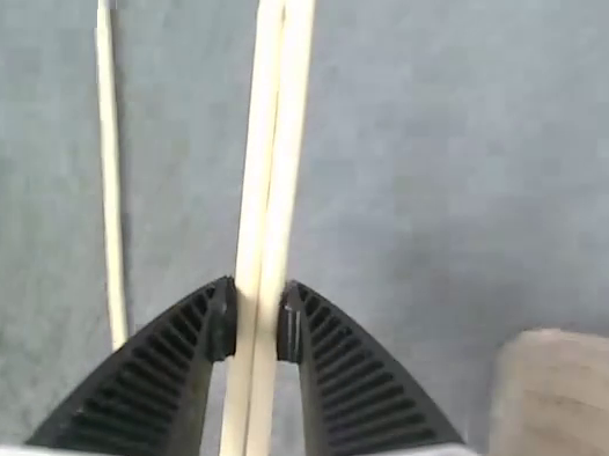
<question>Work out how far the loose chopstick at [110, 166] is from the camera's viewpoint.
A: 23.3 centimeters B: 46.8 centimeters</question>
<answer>A: 23.3 centimeters</answer>
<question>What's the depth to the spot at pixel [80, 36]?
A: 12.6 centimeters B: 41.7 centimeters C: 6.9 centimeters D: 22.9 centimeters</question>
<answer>D: 22.9 centimeters</answer>
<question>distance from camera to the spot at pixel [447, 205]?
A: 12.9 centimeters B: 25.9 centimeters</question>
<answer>B: 25.9 centimeters</answer>
